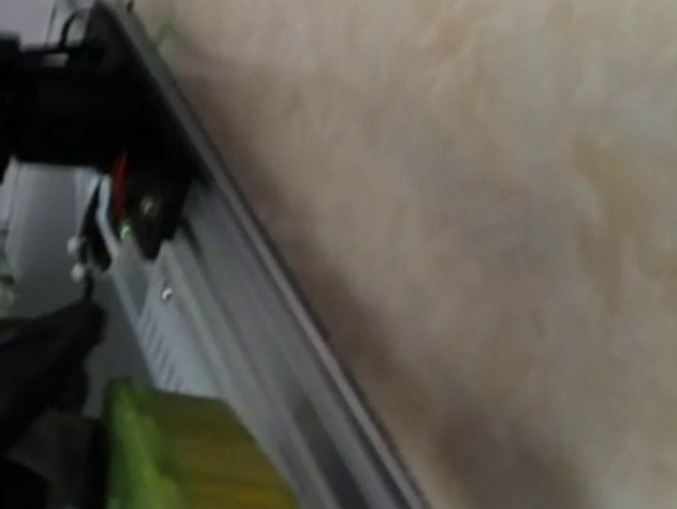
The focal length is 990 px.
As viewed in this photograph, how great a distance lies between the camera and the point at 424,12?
33.2 centimetres

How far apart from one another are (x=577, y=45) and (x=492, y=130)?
4.2 centimetres

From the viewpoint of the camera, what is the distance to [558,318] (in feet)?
0.91

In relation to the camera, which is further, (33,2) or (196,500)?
(33,2)

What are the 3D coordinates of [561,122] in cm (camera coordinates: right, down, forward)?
(6.4, -3.7, 27.7)

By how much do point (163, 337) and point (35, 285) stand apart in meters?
0.28

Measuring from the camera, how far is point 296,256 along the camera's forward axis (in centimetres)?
40.5

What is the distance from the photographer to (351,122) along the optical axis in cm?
37.1

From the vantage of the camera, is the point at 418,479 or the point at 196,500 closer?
the point at 196,500

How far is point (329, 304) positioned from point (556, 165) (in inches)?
5.13

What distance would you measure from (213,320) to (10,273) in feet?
1.37

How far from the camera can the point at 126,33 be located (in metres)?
0.58

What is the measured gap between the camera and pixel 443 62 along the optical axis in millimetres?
323

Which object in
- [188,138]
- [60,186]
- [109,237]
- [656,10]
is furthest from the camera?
[60,186]

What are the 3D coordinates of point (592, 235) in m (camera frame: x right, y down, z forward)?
(0.069, -0.005, 0.266)

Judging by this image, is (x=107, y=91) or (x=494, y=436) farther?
(x=107, y=91)

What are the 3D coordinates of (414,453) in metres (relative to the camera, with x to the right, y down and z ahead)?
(0.026, 0.067, 0.334)

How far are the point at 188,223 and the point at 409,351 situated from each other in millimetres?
194

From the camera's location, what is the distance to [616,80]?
260mm

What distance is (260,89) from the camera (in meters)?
0.44

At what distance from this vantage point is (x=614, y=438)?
259 mm

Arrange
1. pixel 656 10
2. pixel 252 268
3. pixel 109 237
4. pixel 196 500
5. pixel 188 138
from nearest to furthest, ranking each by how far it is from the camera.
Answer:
pixel 196 500
pixel 656 10
pixel 252 268
pixel 188 138
pixel 109 237

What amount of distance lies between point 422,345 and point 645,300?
0.10 metres
